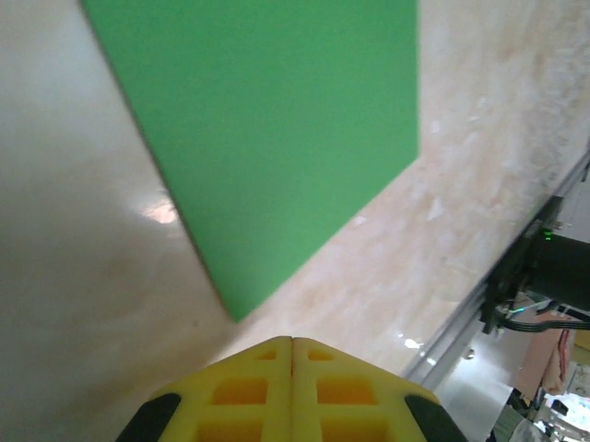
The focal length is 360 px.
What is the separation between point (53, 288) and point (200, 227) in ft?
0.097

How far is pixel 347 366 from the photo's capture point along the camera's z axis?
75 mm

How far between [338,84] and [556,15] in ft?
0.679

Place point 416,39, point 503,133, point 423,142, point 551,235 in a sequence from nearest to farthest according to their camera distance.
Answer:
point 416,39
point 423,142
point 503,133
point 551,235

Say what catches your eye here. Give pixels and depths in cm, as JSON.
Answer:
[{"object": "paper", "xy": [277, 138], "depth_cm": 8.8}]

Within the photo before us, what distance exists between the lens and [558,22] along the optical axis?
22.3 centimetres

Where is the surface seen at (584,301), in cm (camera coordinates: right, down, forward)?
(26.0, 6.8, 31.5)

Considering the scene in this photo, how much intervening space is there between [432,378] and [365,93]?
234mm

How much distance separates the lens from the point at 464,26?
13.9 cm

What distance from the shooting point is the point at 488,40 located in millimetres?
158

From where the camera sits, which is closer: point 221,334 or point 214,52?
point 214,52

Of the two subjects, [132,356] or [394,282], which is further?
[394,282]

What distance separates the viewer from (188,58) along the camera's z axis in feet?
0.219

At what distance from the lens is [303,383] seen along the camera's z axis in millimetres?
68

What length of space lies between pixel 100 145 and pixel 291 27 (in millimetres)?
49

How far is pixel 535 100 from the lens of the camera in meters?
0.240

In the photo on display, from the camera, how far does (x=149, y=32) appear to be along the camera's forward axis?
0.061 meters

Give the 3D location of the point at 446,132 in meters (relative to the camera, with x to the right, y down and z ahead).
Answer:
(0.068, -0.040, 0.155)
